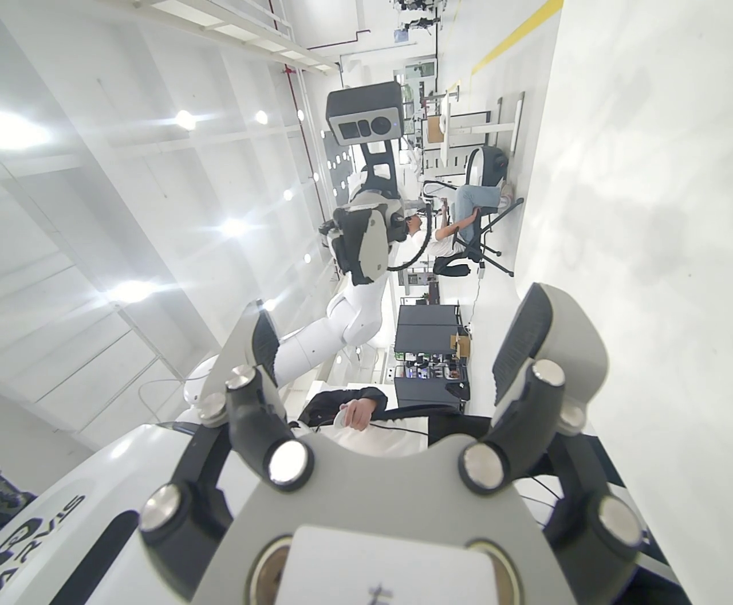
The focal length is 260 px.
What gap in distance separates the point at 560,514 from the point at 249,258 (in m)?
4.48

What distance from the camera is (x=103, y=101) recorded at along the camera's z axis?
2.41m

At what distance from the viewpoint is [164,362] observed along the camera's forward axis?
3069 millimetres

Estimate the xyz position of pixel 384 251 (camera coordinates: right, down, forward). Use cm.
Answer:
(-0.4, -2.9, 23.5)

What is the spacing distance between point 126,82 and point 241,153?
1.31 m

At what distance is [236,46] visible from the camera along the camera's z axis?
12.045 ft

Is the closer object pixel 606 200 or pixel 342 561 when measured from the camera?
pixel 342 561

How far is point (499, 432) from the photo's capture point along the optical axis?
0.06 m

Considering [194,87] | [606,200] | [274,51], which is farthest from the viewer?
[274,51]

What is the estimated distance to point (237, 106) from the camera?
371.4 cm

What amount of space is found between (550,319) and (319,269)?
19.091ft

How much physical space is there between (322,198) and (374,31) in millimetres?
3183

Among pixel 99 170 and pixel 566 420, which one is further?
pixel 99 170

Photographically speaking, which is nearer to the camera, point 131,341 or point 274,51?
point 131,341

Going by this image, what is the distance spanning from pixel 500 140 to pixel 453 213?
0.99 m

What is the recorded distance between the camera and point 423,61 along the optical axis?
4907 mm

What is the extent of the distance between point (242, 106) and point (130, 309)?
10.381ft

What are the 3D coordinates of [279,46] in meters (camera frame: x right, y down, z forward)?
(-1.791, -3.888, 4.203)

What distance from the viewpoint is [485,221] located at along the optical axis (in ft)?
8.68

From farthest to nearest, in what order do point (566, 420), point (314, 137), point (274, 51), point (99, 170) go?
point (314, 137) → point (274, 51) → point (99, 170) → point (566, 420)

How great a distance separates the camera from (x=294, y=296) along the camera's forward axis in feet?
16.24

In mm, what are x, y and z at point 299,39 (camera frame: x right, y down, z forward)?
(-1689, -4624, 4856)

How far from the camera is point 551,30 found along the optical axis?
169.2 centimetres
